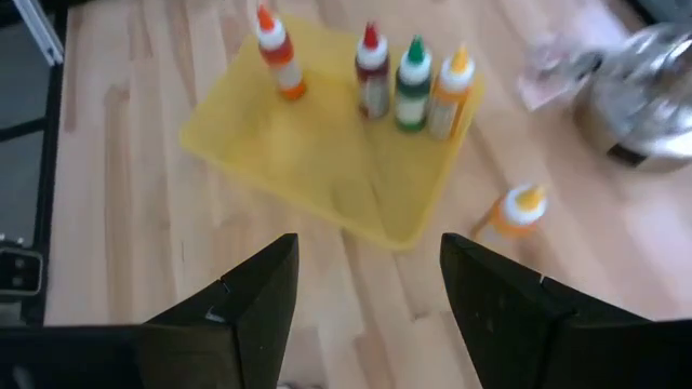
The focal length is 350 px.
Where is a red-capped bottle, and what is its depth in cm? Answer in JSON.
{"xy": [373, 50], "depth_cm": 31.5}
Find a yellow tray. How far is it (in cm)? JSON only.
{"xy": [363, 172], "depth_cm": 38.0}
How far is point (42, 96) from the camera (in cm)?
47.6
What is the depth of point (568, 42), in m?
0.410
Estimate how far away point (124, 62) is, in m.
0.483
